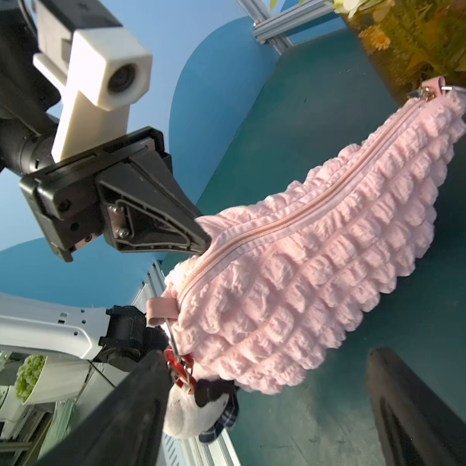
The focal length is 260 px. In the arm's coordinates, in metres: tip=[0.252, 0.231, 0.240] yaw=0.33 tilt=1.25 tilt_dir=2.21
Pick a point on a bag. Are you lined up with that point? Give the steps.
Bag: pixel (311, 262)
Where the gripper would land if it went straight down: (435, 411)
Offset right in the image ~ -0.016 m
Offset up in the image ~ 0.077 m
Image right, in the arm's axes = (cos(yaw), sin(yaw)) = (cos(0.33), sin(0.33)) = (0.946, 0.324)
Image up, in the arm's axes = (-sin(yaw), cos(yaw)) = (-0.324, 0.946)
Move = offset right * image right + offset up * image up = -0.016 * (0.946, 0.324) + 0.077 * (-0.324, 0.946) = (-0.040, 0.068) m
Target = tip + move = (0.252, 0.231) + (-0.040, 0.068) = (0.212, 0.299) m
Distance to move = sqrt((-0.040)**2 + 0.068**2) = 0.079 m
Lined up (within 0.02 m)? 0.079 >= 0.02, so no
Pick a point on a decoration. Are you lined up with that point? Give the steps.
Decoration: pixel (189, 412)
Where the gripper would land if it went straight down: (435, 411)
Offset right in the image ~ -0.151 m
Offset up in the image ~ -0.003 m
Image right, in the arm's axes = (cos(yaw), sin(yaw)) = (cos(0.33), sin(0.33)) = (0.946, 0.324)
Image up, in the arm's axes = (-sin(yaw), cos(yaw)) = (-0.324, 0.946)
Move = offset right * image right + offset up * image up = -0.151 * (0.946, 0.324) + (-0.003) * (-0.324, 0.946) = (-0.142, -0.052) m
Target = tip + move = (0.252, 0.231) + (-0.142, -0.052) = (0.110, 0.179) m
Distance to move = sqrt((-0.142)**2 + (-0.052)**2) = 0.151 m
Lined up (within 0.02 m)? 0.151 >= 0.02, so no
